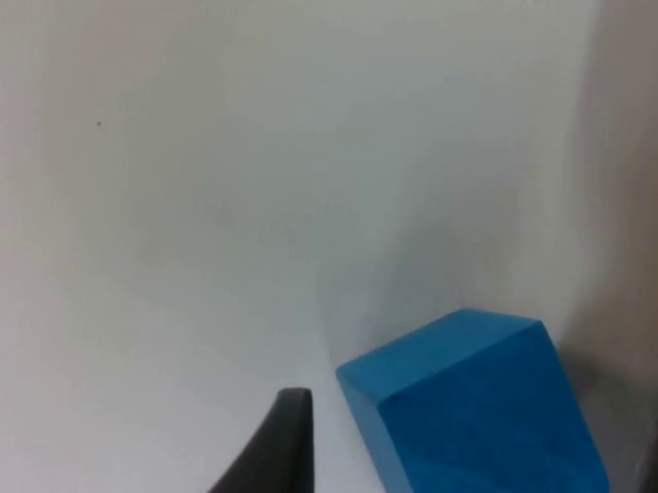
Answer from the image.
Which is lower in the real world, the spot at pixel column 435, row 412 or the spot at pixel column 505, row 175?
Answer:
the spot at pixel column 505, row 175
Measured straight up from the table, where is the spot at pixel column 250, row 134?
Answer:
about 0 mm
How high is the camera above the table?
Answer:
about 197 mm
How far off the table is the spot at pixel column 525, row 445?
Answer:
about 48 mm
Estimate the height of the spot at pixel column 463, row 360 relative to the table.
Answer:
about 48 mm
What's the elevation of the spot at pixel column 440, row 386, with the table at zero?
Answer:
about 48 mm
